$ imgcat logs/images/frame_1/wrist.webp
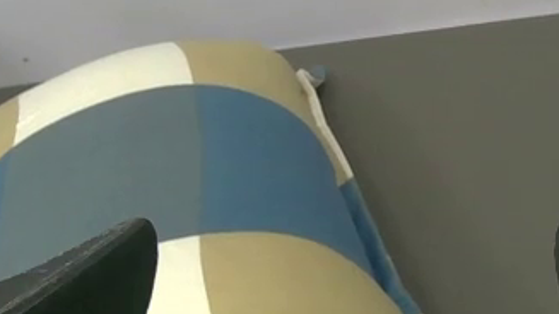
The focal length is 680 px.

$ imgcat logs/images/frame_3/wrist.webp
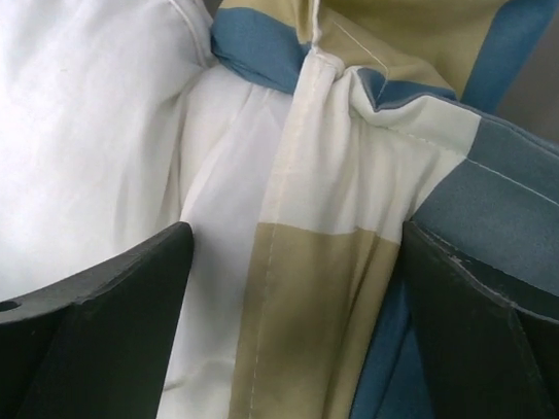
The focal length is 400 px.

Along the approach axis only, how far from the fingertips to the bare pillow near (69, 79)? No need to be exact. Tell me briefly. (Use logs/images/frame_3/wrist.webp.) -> Close to 41 millimeters.
